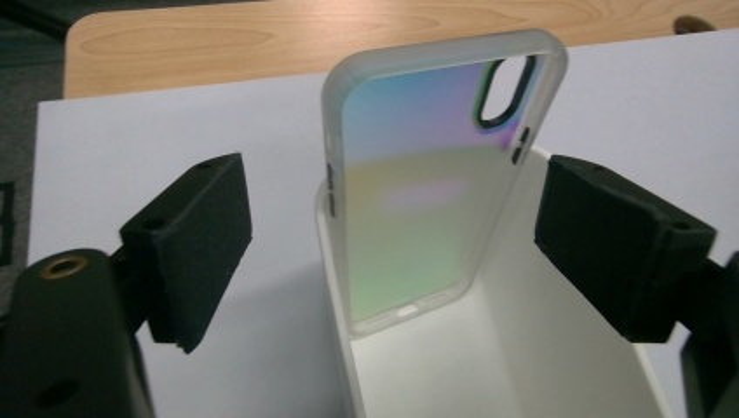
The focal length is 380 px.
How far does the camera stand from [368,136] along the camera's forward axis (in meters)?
0.113

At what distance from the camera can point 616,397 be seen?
132mm

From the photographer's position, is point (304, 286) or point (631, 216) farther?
point (304, 286)

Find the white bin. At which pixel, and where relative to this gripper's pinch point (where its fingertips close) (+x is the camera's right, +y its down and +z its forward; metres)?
(523,366), offset (0.072, 0.083, 0.080)

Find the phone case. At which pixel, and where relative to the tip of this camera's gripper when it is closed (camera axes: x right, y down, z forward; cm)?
[427, 183], offset (1.7, -0.5, 3.6)

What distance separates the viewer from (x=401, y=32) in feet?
1.047

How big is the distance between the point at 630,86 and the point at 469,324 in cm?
24.0

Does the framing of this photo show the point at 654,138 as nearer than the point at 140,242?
No

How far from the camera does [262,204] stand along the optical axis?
0.735ft

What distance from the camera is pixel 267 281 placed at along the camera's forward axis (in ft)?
0.681

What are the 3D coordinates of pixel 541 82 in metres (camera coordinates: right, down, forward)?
(0.055, -0.041, 0.121)

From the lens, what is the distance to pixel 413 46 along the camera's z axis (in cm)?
9.8

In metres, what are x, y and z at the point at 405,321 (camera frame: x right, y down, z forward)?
(0.019, 0.061, 0.206)

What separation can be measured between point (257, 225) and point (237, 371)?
78mm

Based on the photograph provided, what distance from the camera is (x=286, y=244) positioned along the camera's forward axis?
0.217 m

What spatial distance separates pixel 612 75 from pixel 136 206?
0.355m

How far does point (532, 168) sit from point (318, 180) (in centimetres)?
12.8

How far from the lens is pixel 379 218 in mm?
147
